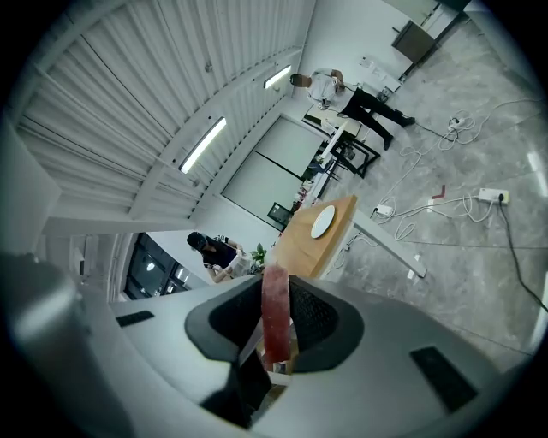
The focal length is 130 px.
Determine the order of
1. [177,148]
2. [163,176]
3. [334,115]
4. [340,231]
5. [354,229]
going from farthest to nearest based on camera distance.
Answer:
[334,115] > [163,176] > [177,148] > [354,229] > [340,231]

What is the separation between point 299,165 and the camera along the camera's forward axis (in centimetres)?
416.1

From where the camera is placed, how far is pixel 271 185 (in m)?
4.049

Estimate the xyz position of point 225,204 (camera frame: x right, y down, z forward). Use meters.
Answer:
(-1.482, -0.308, 3.661)

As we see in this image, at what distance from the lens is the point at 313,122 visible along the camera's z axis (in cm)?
393.6

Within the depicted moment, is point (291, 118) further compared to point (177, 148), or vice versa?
point (291, 118)

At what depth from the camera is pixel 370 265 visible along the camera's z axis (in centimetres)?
98.9

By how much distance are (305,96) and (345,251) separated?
17.262 ft

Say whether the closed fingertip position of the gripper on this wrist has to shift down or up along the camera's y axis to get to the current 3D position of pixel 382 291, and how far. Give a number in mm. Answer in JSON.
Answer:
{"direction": "down", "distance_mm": 523}

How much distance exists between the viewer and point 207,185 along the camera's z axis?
354.5 centimetres

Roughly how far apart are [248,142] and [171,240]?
4.003 meters

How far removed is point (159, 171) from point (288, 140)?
3.950 m

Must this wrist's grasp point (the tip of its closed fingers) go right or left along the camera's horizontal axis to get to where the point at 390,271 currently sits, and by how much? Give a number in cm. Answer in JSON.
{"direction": "right", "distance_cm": 89.3}

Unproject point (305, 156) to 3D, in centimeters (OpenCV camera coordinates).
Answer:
(100.5, -201.3, 418.6)

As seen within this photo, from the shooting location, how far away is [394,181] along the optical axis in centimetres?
117.9

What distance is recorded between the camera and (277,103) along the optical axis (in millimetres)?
4004

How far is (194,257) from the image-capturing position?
3.454 meters

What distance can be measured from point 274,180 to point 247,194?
0.988 meters

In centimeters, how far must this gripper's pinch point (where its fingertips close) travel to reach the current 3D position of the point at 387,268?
119.9

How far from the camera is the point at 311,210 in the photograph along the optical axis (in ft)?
2.756

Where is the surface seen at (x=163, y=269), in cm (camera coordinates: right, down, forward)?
(-418.9, 201.3, 375.0)

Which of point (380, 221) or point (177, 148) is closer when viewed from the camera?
point (380, 221)

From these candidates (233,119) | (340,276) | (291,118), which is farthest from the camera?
(291,118)

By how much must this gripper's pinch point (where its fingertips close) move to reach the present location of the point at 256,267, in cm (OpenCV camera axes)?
(-19.1, 47.3, 114.1)

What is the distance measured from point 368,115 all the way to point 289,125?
133.31 inches

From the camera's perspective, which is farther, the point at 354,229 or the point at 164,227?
the point at 164,227

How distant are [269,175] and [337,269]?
134.86 inches
